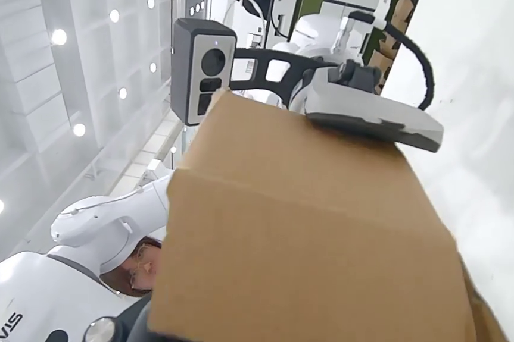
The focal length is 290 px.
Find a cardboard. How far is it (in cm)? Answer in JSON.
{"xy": [307, 244], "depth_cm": 6.6}
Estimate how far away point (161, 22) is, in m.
5.883
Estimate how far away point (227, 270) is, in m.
0.062
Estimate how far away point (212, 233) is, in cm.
6.5
